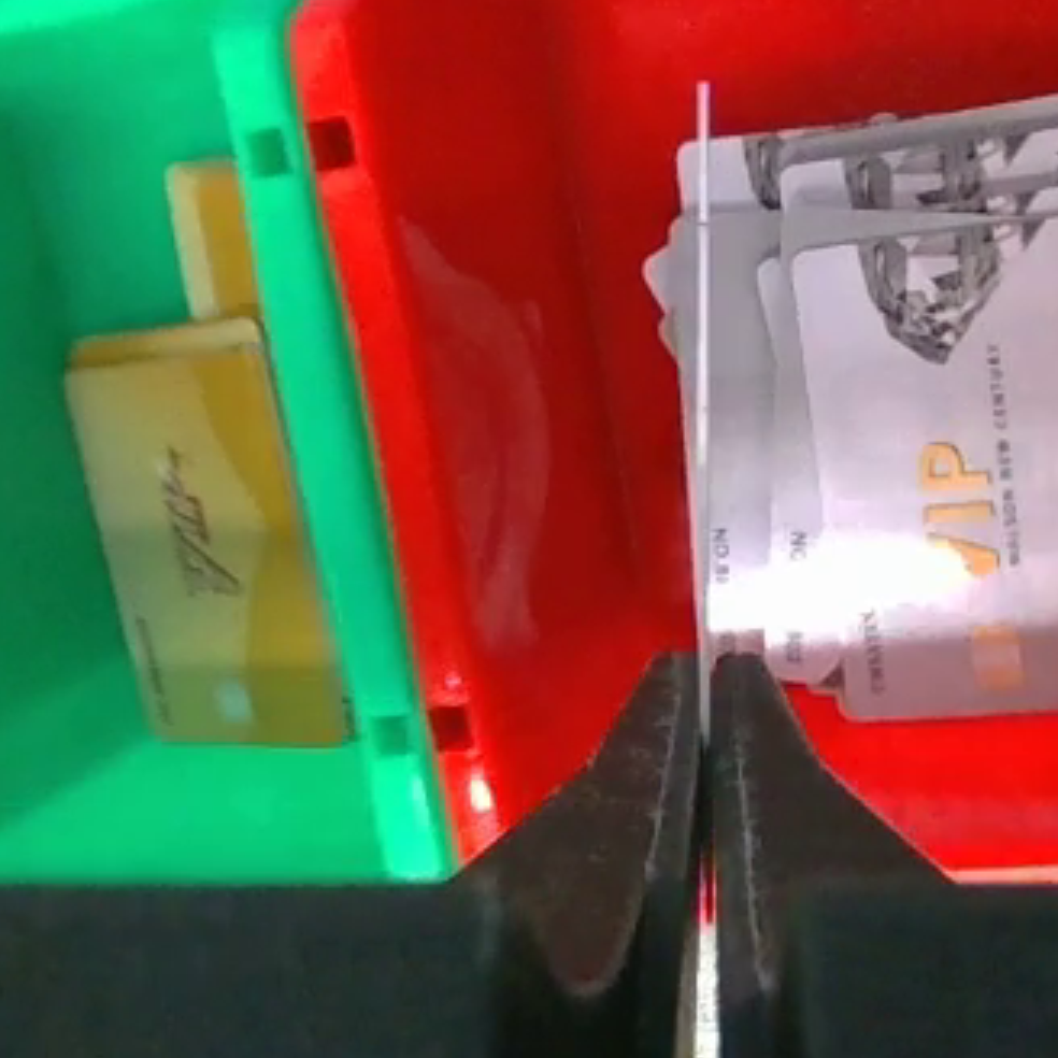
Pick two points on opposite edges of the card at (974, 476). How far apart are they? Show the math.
Physical size ≈ 8.3 cm
Edges: (953, 239), (996, 711)
Size in pixels = sqrt((996 - 953)^2 + (711 - 239)^2) = 474 px
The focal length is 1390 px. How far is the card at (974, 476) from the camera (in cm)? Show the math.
Distance = focal length * physical size / size in pixels = 1390 * 8.3 / 474 = 24.3 cm
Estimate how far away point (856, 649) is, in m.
0.249
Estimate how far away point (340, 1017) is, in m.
0.032
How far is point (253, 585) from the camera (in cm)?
28.9
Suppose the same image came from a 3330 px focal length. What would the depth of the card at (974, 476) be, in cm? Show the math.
Distance = focal length * physical size / size in pixels = 3330 * 8.3 / 474 = 58.3 cm
